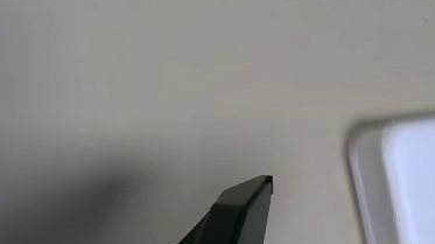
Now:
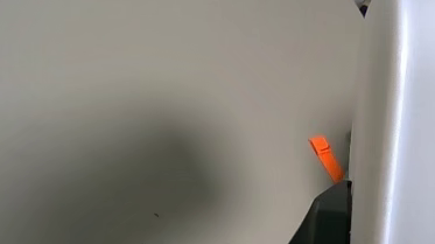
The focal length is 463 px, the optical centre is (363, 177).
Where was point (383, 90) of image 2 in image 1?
moved
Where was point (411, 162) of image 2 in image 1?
moved
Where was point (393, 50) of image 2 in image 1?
moved
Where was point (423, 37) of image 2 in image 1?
moved
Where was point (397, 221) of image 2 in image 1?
moved
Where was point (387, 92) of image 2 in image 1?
moved
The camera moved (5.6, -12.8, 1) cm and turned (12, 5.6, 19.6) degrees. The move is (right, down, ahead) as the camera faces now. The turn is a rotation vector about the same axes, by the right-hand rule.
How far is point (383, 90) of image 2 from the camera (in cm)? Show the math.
Same point in image 1: it moved, so can't triangulate
Depth by eye: about 7.4 cm
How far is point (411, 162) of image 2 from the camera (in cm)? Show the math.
Same point in image 1: it moved, so can't triangulate
Depth by eye: about 7.7 cm
